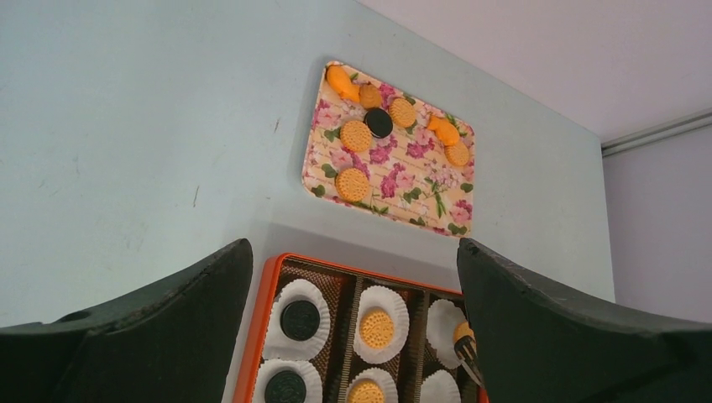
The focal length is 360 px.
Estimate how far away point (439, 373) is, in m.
0.495
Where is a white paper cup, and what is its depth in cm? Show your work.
Position in the image: (285, 348)
Opposite edges: (291, 359), (308, 282)
Span in pixels = sqrt((308 - 291)^2 + (359 - 282)^2) = 79 px
Real span ≈ 8.9 cm
Distance from the camera = focal length * real span / span in pixels = 360 * 8.9 / 79 = 40.6 cm
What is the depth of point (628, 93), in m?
0.726
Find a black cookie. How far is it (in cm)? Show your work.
Position in the image: (300, 312)
Opposite edges: (300, 300), (300, 340)
Span in pixels = 340 - 300 = 40 px
Real span ≈ 4.5 cm
Distance from the camera = focal length * real span / span in pixels = 360 * 4.5 / 40 = 40.5 cm
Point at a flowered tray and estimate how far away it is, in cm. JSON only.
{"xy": [421, 186], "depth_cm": 57.3}
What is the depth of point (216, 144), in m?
0.436
